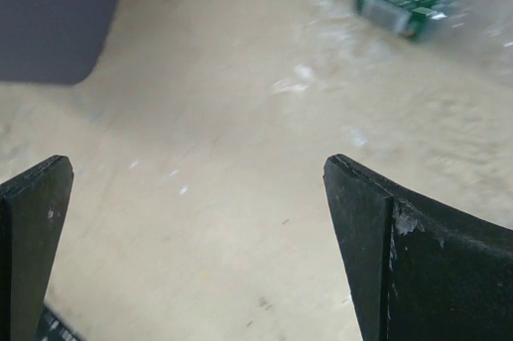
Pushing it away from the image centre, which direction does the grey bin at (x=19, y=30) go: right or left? Left
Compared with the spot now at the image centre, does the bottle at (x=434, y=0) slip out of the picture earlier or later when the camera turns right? Later
